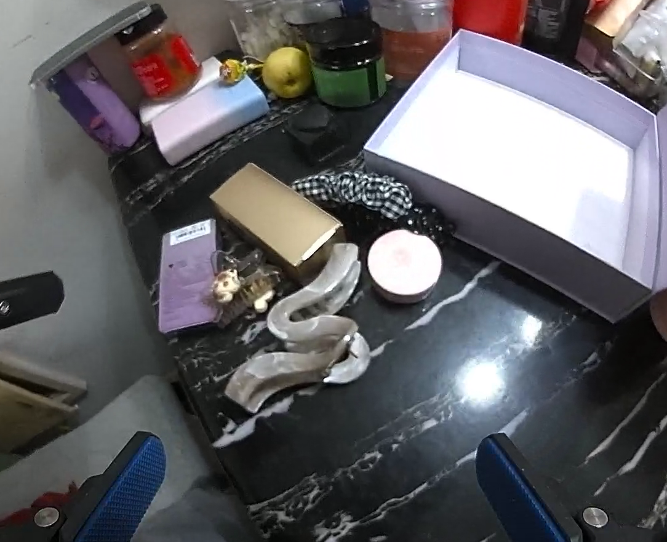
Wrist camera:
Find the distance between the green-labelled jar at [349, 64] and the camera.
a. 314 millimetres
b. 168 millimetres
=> a
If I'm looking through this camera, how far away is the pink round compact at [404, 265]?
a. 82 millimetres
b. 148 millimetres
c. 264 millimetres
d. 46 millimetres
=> c
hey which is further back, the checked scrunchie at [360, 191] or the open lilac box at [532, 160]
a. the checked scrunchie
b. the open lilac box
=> b
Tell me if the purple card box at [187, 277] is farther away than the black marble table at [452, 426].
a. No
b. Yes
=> b
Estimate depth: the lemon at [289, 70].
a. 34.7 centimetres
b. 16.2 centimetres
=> a
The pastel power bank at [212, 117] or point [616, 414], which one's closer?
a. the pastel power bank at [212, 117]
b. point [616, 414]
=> b
